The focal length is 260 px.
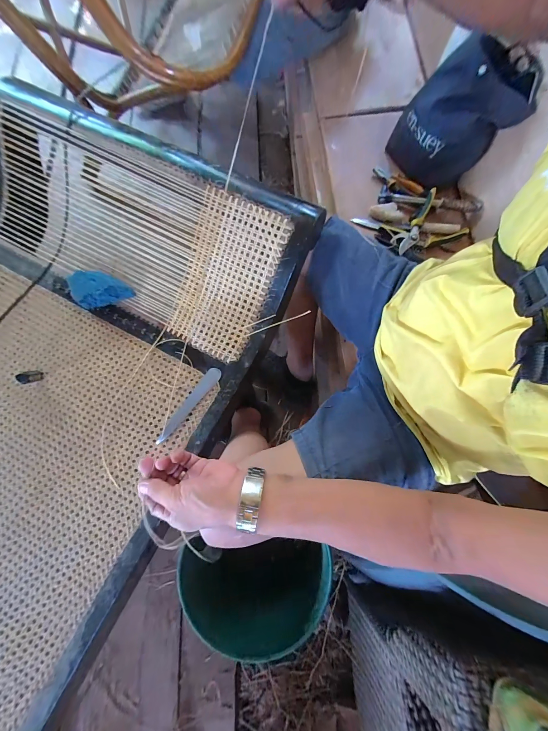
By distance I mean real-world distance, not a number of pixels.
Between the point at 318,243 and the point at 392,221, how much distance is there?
0.252m

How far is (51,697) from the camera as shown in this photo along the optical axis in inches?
16.58

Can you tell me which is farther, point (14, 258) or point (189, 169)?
point (14, 258)

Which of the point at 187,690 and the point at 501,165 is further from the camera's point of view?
the point at 187,690

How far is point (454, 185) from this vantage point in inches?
26.43

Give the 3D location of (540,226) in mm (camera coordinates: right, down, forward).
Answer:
(202, -105, 198)

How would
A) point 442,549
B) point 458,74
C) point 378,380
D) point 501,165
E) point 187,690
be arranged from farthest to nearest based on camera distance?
point 187,690 > point 501,165 > point 458,74 > point 378,380 > point 442,549

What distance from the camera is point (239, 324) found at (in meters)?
0.557

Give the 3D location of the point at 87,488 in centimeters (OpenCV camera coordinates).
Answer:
(-35.5, 23.4, 49.9)

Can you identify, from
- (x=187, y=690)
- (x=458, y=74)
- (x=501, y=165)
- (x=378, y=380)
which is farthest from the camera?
(x=187, y=690)

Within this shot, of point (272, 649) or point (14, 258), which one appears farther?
point (14, 258)

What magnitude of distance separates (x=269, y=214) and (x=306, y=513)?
483mm

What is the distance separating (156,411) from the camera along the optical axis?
0.534m

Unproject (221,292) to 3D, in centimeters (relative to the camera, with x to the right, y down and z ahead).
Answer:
(-10.9, -15.3, 54.7)

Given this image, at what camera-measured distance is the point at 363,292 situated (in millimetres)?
535

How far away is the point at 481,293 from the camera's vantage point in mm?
261

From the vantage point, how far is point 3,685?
0.424 meters

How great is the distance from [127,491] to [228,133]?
5.270 ft

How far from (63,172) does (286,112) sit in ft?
3.309

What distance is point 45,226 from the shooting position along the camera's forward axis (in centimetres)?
61.1

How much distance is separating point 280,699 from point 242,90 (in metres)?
2.148

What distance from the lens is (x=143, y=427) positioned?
0.526 m

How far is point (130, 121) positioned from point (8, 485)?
4.484 feet
